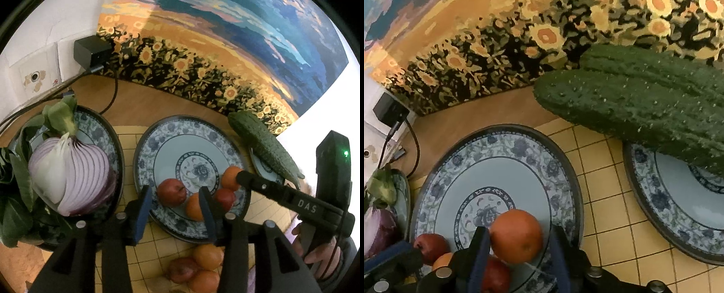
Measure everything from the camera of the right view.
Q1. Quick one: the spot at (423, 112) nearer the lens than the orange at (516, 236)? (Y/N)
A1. N

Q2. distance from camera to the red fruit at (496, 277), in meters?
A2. Approx. 0.113 meters

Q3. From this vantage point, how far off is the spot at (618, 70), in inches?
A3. Approx. 5.0 inches

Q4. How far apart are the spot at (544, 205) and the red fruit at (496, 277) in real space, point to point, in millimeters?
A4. Approx. 62 millimeters

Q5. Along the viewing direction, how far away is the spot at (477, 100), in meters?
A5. Approx. 0.279 meters

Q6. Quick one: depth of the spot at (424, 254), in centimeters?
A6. Approx. 13.9 centimeters

